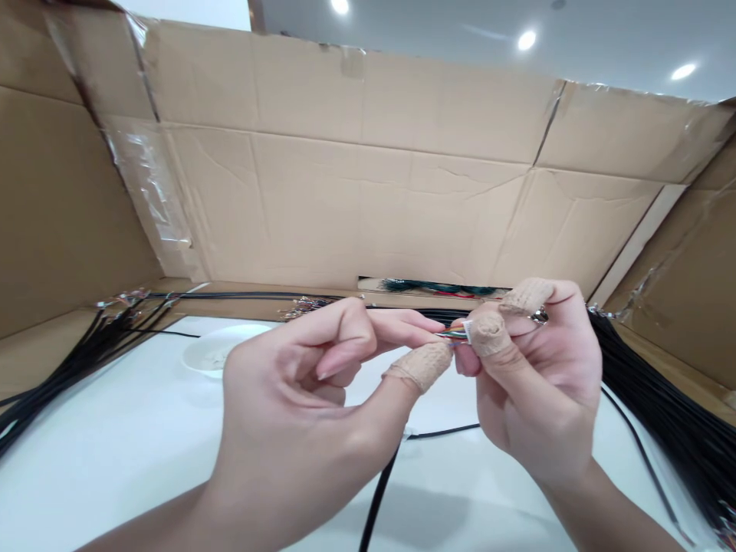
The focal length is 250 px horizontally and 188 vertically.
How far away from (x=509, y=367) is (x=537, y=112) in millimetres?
607

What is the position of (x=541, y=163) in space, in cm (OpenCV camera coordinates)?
(35.8, -31.2, 45.1)

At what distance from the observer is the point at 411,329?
0.372ft

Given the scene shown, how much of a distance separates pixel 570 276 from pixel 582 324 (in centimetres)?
65.8

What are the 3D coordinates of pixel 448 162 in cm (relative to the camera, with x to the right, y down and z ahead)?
(16.5, -30.9, 48.0)

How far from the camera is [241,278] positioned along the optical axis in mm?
727

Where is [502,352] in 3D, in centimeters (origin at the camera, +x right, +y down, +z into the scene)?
(6.0, 4.6, 10.1)

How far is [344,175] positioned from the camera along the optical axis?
0.530 metres

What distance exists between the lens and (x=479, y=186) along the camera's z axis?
0.493m

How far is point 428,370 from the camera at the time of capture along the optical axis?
99mm

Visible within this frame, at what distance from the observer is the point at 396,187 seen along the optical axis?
0.526 metres

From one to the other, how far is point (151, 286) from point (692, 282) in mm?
1254

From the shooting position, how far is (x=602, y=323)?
0.475 meters

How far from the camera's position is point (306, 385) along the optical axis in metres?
0.115

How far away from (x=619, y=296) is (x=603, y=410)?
46.0 cm

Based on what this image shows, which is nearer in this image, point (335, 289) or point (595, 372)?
point (595, 372)

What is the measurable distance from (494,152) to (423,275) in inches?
15.44

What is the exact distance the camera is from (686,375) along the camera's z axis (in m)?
0.377
